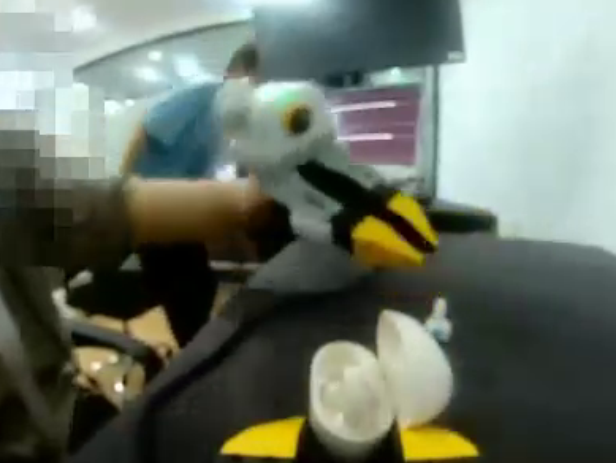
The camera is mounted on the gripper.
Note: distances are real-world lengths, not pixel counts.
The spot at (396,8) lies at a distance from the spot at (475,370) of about 76 centimeters.
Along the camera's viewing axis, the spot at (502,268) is 39 centimeters out.
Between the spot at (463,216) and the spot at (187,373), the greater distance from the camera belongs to the spot at (463,216).
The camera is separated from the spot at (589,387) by 13 centimeters.
